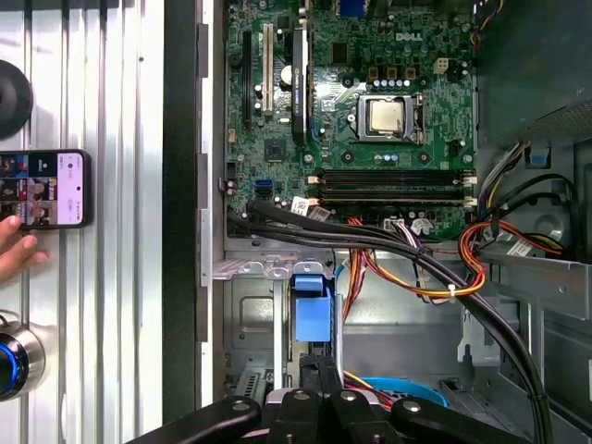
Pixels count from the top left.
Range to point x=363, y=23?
0.362 m, roughly.
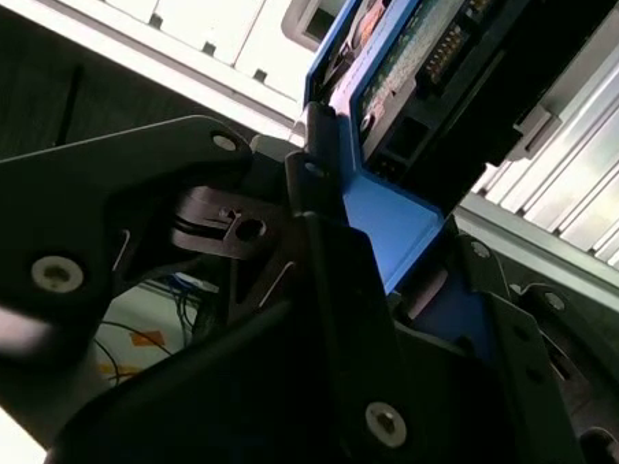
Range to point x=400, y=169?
0.128 m, roughly.
